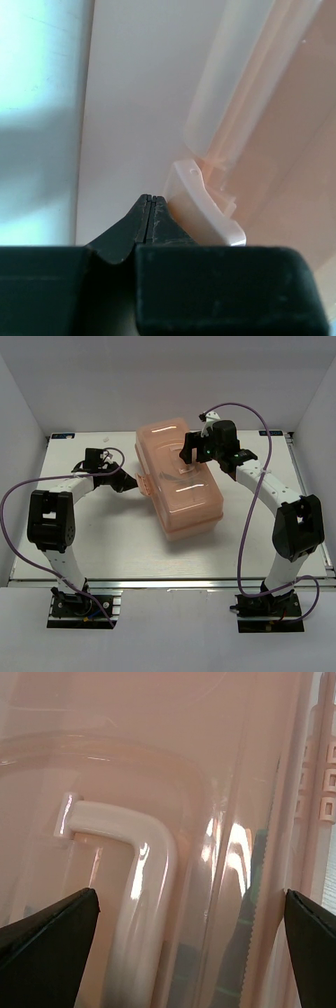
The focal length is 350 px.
- Tell the distance of the fingers tips to the white lid handle seen at 144,895. Give it in inches. Digits only.
= 0.8
